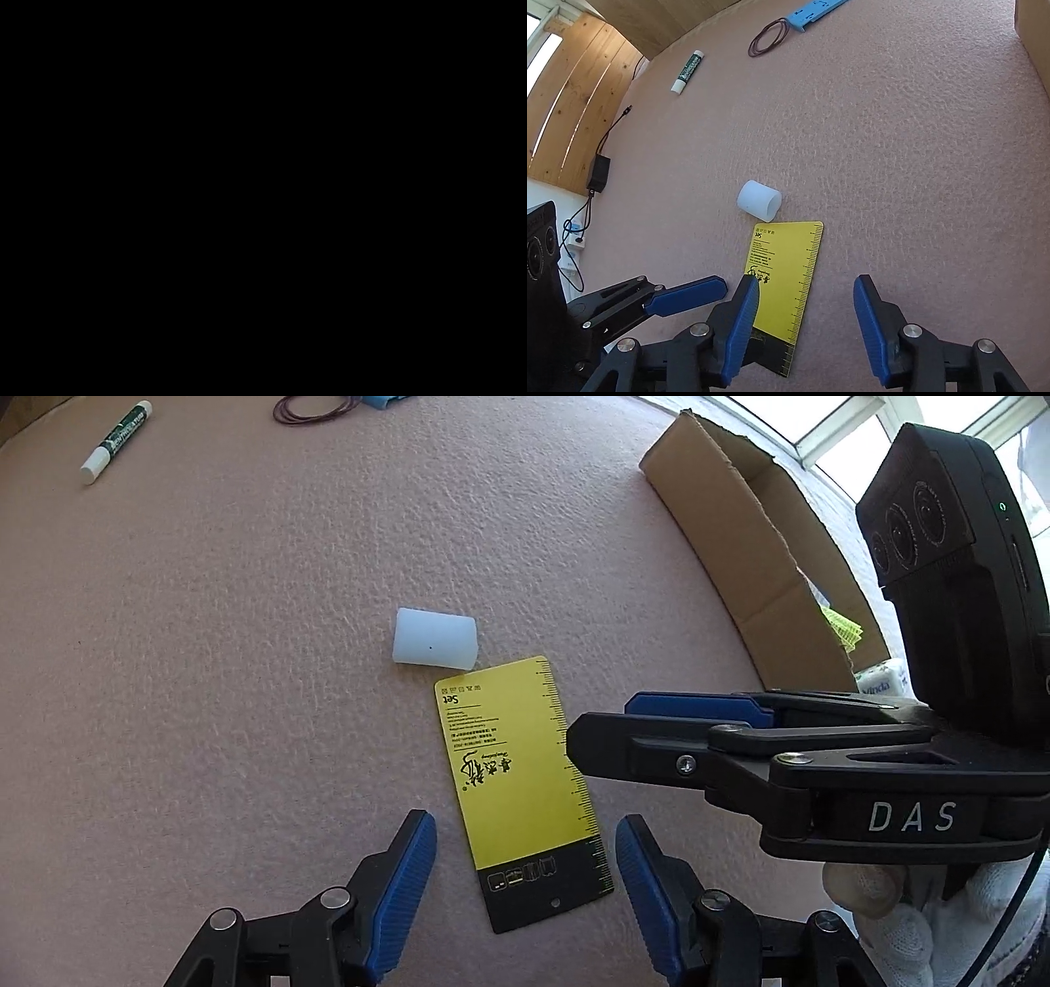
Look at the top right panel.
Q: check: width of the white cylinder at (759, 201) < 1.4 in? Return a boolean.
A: true
